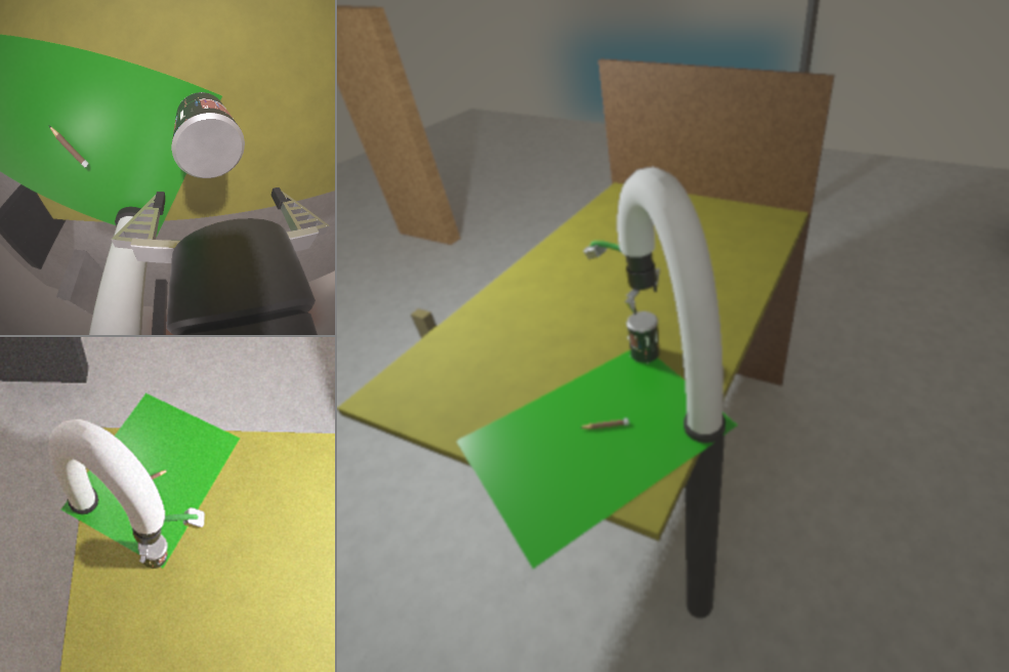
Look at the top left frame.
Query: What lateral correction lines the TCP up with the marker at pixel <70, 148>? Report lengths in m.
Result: 0.239 m to the left
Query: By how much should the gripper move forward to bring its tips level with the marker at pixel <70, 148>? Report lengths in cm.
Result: 14.8 cm
